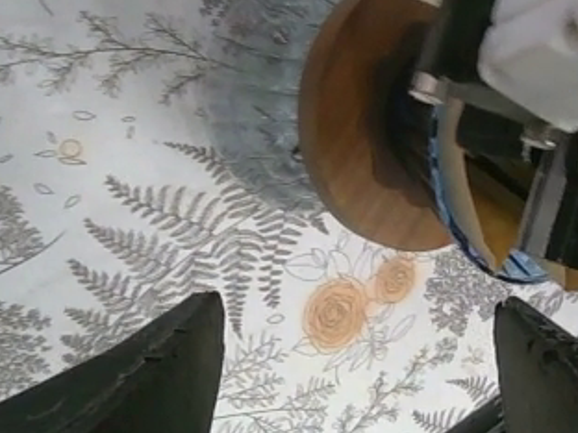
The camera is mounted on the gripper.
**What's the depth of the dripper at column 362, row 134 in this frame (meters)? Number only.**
0.235

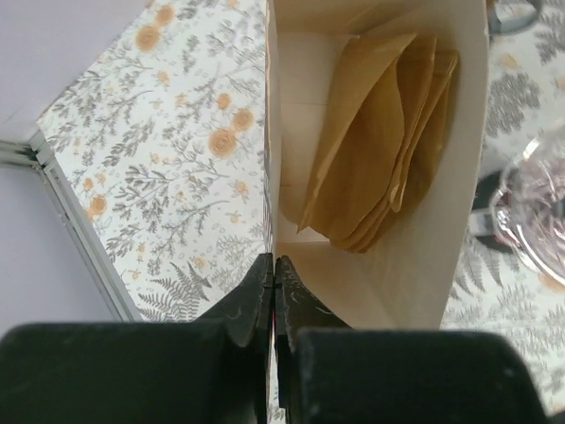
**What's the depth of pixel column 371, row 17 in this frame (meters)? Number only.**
0.126

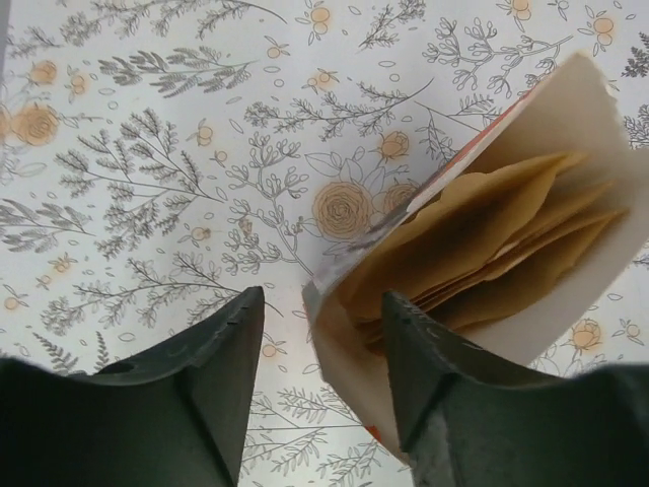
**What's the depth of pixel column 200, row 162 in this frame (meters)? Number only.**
0.267

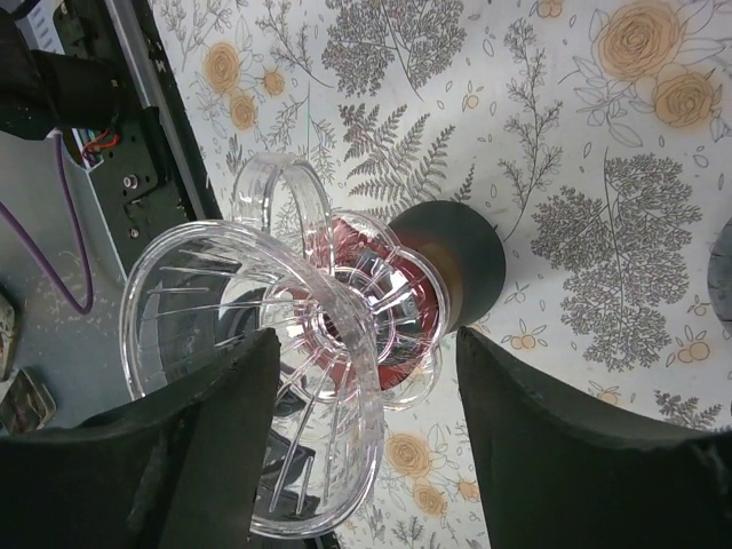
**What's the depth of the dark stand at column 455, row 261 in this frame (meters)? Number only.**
0.248

